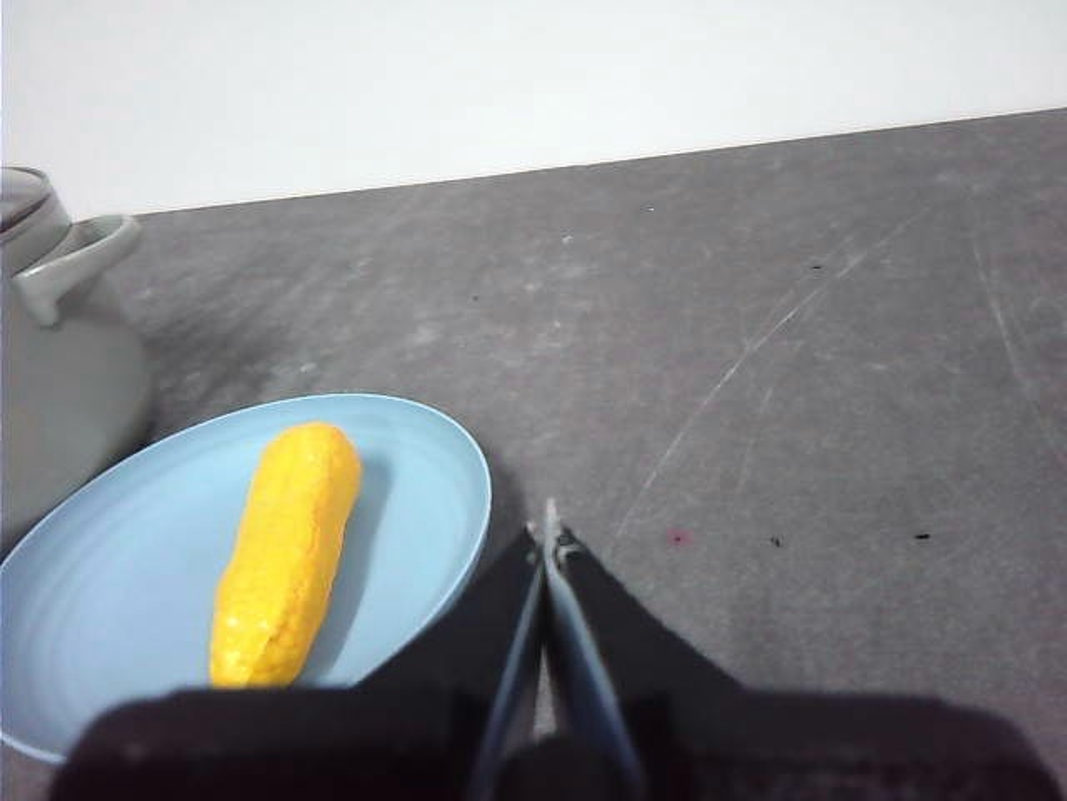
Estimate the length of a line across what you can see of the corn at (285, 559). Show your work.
Actual size ~ 3.8 cm
Edges: (235, 543), (333, 574)
Size in the image = sqrt((333 - 235)**2 + (574 - 543)**2) = 103 px
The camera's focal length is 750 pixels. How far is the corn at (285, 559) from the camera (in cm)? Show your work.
Distance = focal length * actual size / size in the image = 750 * 3.8 / 103 = 27.7 cm
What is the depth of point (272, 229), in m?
0.709
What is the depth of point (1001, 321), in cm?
39.1
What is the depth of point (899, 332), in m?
0.397
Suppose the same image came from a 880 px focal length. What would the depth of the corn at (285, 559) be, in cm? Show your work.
Distance = focal length * actual size / size in the image = 880 * 3.8 / 103 = 32.5 cm
